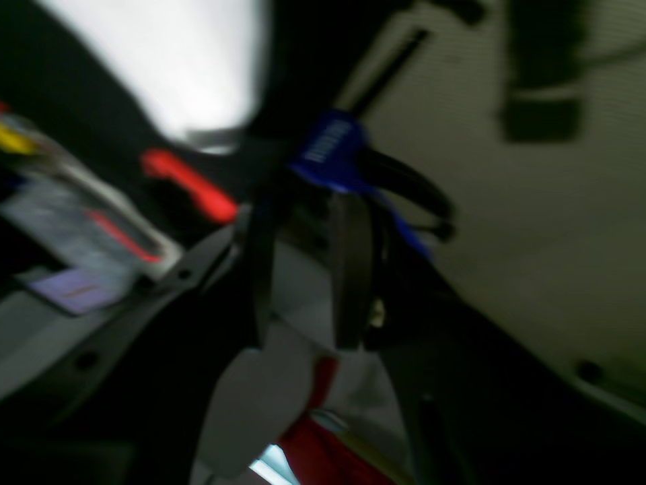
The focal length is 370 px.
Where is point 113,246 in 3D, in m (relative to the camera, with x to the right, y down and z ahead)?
(-0.247, 0.005, 0.422)

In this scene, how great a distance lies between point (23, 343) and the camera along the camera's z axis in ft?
4.836

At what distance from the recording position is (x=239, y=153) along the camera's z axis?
6.71 inches

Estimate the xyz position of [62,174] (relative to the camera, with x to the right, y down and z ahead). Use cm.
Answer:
(-27.7, -7.2, 37.8)

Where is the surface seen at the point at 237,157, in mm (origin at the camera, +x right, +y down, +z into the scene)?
(-41, -40, 175)

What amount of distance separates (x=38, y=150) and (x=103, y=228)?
3.95 inches

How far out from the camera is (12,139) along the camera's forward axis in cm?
34.7

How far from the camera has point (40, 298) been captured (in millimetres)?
1135

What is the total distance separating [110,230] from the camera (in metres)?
0.375

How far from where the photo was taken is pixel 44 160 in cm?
38.6

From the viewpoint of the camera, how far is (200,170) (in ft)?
0.677

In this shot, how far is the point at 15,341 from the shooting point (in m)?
1.469

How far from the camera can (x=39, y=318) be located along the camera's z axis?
1.503m

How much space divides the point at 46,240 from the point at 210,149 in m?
0.360

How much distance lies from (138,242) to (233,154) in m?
0.254
